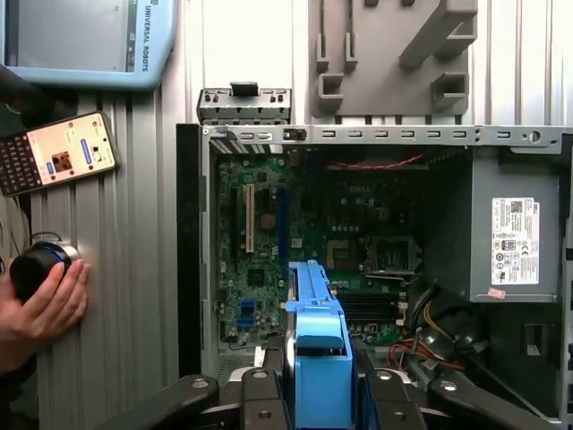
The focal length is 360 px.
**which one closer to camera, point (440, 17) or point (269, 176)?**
Point (440, 17).

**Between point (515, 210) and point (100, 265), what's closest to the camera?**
Point (515, 210).

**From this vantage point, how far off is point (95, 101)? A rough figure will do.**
468 mm.

